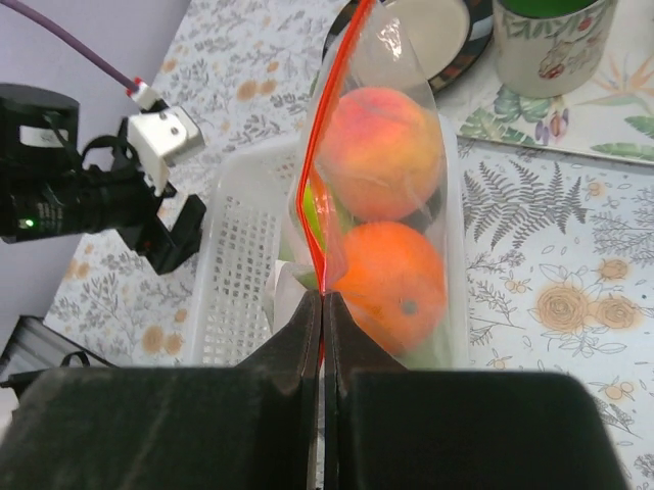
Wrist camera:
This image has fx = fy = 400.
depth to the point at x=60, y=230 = 34 cm
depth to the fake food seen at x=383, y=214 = 17 cm
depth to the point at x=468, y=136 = 45 cm
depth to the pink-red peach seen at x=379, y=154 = 17 cm
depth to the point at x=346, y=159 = 16 cm
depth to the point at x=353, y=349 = 9 cm
